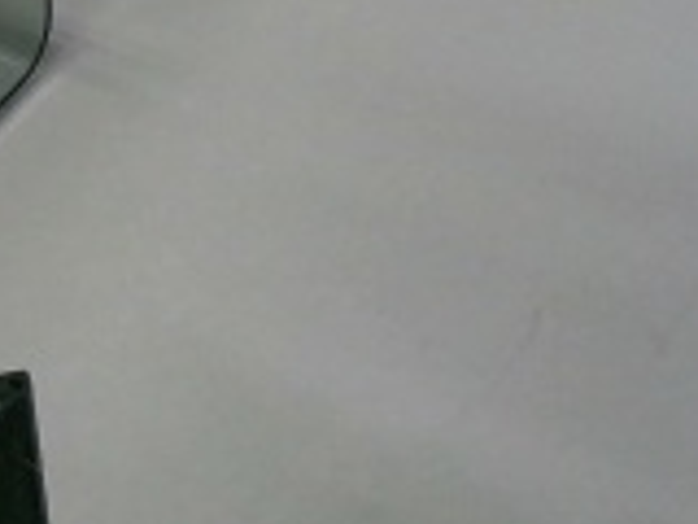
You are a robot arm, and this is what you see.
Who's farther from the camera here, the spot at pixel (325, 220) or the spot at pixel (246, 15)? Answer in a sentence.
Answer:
In this photo, of the spot at pixel (325, 220) and the spot at pixel (246, 15), the more distant one is the spot at pixel (246, 15).
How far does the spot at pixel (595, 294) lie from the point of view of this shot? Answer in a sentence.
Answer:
The spot at pixel (595, 294) lies at roughly 14.3 cm from the camera.
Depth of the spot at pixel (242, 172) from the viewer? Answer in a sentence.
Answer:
From the viewpoint of this photo, the spot at pixel (242, 172) is 16.5 cm away.
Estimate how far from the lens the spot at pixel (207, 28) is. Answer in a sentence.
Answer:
Looking through the camera, the spot at pixel (207, 28) is about 18.8 cm away.
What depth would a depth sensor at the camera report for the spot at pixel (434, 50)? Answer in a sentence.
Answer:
The scene depth at the spot at pixel (434, 50) is 17.8 cm.
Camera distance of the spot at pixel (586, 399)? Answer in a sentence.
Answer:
The distance from the camera to the spot at pixel (586, 399) is 13.3 cm.
